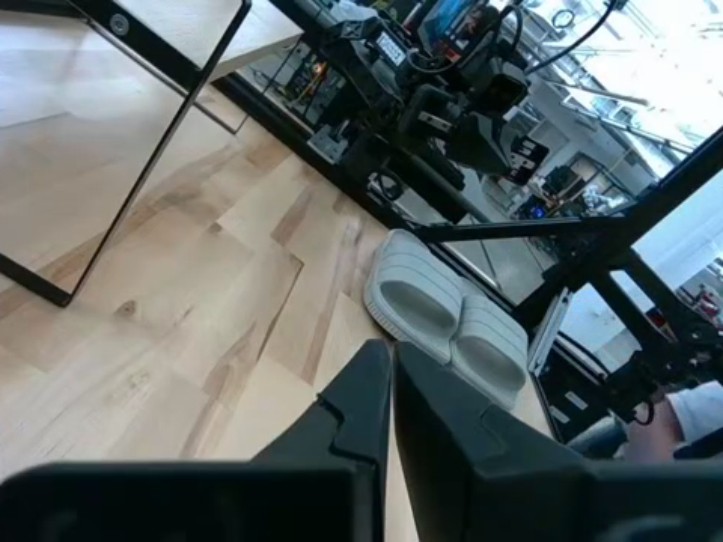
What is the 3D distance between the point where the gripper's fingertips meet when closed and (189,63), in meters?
0.15

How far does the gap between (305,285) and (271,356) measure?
83 mm

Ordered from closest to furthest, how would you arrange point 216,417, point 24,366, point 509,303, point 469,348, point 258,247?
1. point 24,366
2. point 216,417
3. point 258,247
4. point 469,348
5. point 509,303

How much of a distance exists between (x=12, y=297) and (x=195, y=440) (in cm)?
10.2

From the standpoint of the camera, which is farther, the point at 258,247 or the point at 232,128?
the point at 232,128

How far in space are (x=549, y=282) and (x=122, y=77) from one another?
2.145 ft

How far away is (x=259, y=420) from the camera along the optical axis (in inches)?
9.91

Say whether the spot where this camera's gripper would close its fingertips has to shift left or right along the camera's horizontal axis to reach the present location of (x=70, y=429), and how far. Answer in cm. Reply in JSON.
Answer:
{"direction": "left", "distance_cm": 12.2}

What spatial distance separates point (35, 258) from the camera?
228 mm

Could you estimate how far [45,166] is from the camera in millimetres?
270

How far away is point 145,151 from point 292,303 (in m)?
0.15

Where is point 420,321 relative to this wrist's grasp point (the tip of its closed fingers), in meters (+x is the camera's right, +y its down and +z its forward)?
(0.051, 0.030, 0.372)

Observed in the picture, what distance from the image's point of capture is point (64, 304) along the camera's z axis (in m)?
0.22

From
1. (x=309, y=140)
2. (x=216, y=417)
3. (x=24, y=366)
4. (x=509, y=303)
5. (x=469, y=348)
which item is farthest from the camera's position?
(x=509, y=303)

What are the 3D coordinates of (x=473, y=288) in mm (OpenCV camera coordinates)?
(134, 21, 589)

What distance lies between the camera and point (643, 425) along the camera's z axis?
845mm

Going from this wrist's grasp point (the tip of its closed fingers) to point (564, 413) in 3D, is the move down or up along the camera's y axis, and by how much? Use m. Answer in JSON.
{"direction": "down", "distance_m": 0.234}

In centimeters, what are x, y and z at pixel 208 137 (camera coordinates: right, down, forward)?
(-15.7, -13.6, 49.4)

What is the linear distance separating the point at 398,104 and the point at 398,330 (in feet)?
1.24

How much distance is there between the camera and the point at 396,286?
1.553 ft

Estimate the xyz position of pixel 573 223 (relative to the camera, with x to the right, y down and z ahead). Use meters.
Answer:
(0.327, -0.073, 0.764)

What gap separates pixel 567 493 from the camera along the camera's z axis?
0.125 feet

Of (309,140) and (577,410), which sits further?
(577,410)

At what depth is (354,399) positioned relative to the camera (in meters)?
0.07

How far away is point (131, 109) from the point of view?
1.198 ft

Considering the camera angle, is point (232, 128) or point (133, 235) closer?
point (133, 235)

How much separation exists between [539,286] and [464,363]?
35.2 centimetres
